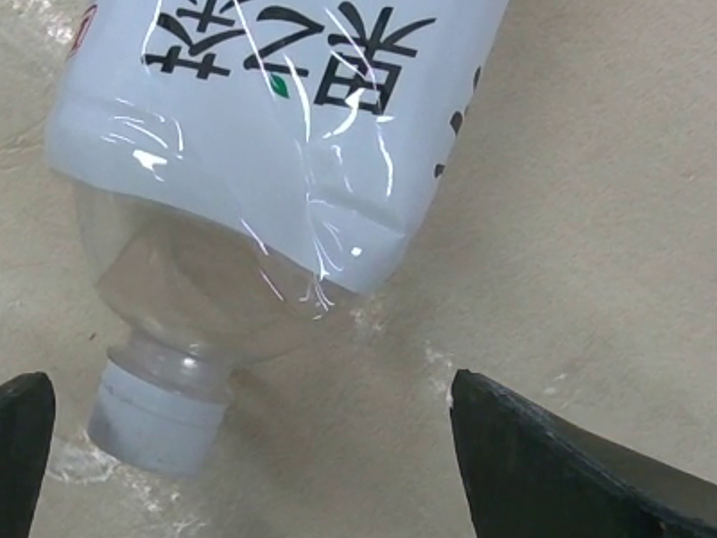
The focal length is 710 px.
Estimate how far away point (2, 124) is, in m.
0.207
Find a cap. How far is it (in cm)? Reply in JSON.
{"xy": [160, 429], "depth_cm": 15.7}
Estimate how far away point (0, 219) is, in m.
0.209
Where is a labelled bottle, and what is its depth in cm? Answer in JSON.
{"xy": [287, 33], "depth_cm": 13.0}
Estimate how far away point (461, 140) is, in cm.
20.1
